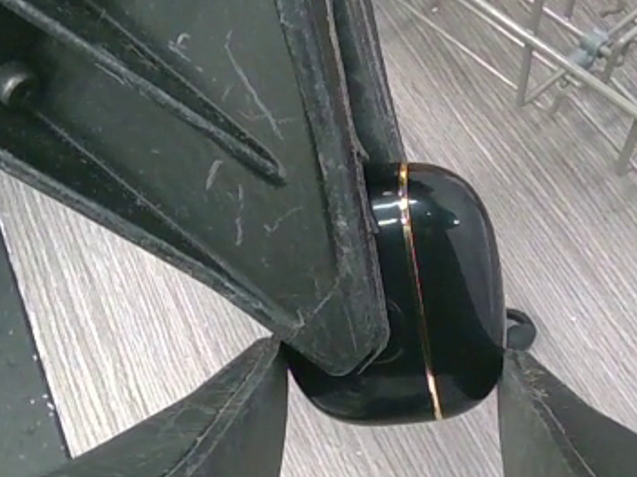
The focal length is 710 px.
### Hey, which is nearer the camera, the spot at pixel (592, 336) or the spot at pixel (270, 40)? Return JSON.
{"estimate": "spot at pixel (270, 40)"}

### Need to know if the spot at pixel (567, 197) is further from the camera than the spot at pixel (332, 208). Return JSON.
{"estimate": true}

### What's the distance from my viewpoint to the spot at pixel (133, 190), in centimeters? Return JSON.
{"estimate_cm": 11.6}

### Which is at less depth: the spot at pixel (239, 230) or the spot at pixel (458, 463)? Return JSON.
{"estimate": "spot at pixel (239, 230)"}

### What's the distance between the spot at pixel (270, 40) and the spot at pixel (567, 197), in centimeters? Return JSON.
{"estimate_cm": 30.6}

